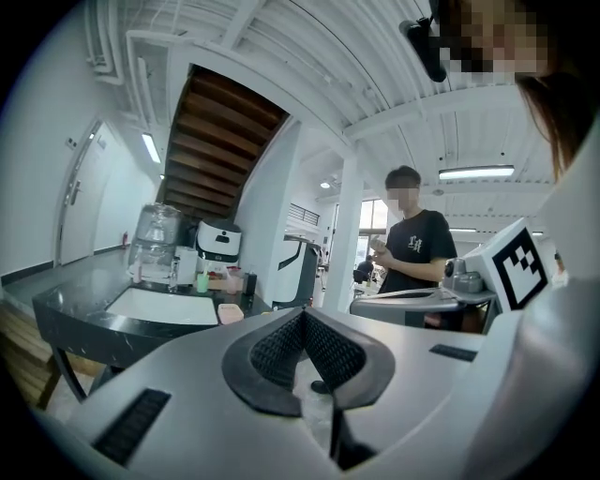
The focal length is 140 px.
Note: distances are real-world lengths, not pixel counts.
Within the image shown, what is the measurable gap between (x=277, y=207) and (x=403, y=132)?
1.984 m

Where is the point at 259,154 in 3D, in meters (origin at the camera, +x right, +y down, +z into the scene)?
(-0.604, -1.208, 1.831)

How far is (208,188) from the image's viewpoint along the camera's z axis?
2188 millimetres

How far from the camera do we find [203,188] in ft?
7.142

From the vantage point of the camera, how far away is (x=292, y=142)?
57.70 inches

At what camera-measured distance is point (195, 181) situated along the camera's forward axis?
1887 millimetres

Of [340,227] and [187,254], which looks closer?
[187,254]

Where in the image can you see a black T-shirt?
(417, 248)

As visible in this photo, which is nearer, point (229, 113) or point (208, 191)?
point (229, 113)

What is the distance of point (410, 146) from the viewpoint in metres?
1.572

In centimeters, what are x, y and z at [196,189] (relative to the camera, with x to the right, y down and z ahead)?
(-185.8, -84.5, 210.5)

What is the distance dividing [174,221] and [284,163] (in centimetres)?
145.0

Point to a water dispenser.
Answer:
(155, 243)

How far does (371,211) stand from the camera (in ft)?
18.628

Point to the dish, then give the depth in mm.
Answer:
[230,312], 527 mm

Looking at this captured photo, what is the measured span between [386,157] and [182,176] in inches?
131.75

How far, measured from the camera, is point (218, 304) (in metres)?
0.612

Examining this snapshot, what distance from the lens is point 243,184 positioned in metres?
2.175

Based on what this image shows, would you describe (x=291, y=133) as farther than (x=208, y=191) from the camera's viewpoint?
No

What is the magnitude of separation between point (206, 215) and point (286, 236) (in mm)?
1966
